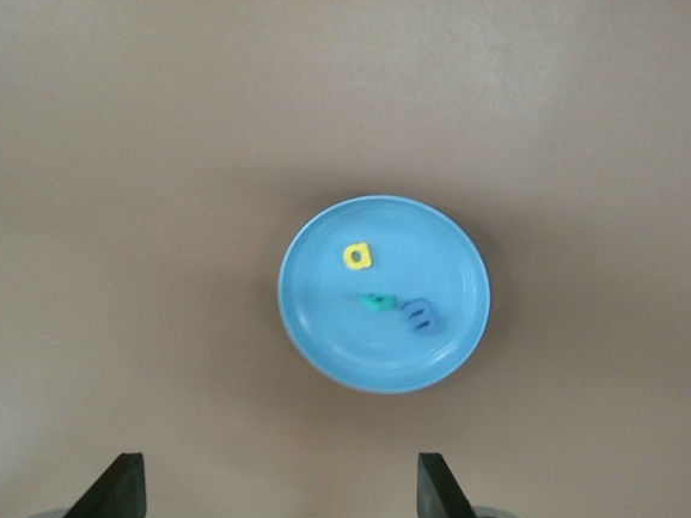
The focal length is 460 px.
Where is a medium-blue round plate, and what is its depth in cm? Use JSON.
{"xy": [368, 348], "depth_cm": 47.0}
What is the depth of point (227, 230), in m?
0.472
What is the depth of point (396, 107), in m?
0.397
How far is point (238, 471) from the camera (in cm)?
58.0
